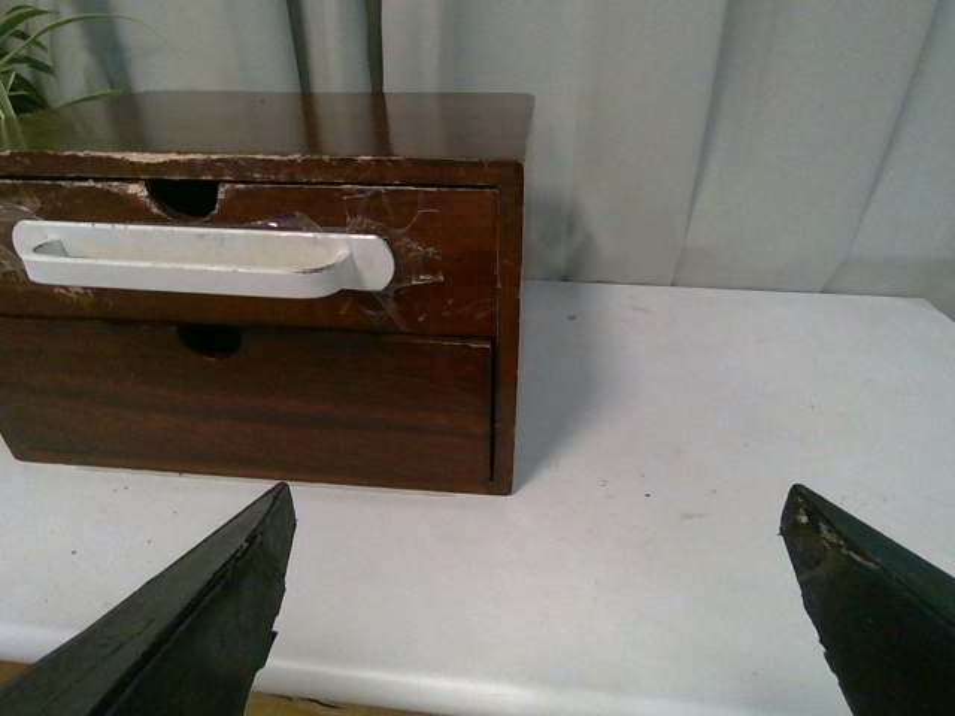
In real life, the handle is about nineteen centimetres long.
